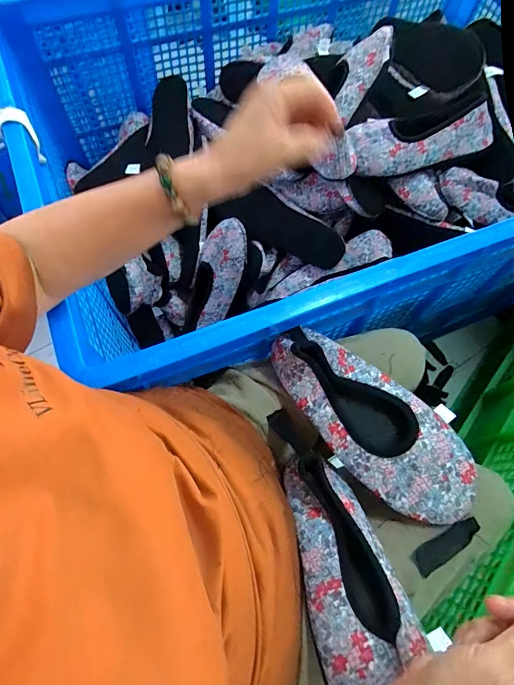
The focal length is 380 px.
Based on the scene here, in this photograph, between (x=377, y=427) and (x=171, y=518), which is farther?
(x=377, y=427)

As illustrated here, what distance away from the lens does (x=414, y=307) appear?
2.082 feet

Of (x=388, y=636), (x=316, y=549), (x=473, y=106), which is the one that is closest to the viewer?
(x=388, y=636)

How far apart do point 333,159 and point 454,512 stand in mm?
498

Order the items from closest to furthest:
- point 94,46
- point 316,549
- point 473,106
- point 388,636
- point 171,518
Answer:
point 171,518, point 388,636, point 316,549, point 473,106, point 94,46

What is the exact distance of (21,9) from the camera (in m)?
0.597

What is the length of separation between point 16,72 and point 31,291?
61.7cm

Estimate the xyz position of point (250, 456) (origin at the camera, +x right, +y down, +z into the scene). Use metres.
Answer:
(-0.007, 0.118, 0.393)

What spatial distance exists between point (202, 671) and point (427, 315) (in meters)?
0.643

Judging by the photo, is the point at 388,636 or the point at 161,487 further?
the point at 388,636

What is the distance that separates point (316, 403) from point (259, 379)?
8.0 cm

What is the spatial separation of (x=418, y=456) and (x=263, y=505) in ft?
0.560

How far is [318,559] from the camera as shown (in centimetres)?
36.7

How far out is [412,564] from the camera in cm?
38.3

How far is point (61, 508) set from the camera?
0.606 feet

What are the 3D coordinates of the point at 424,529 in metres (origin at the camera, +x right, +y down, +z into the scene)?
(0.176, 0.196, 0.399)

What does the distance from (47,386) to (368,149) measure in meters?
0.603

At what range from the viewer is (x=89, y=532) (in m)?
0.189

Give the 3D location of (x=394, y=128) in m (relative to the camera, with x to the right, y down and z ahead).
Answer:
(0.224, -0.348, 0.615)

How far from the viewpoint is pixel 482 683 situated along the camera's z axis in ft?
0.705

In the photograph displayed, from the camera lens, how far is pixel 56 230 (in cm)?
32.7

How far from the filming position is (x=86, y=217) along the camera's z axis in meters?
0.326

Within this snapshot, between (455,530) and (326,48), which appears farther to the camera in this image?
(326,48)
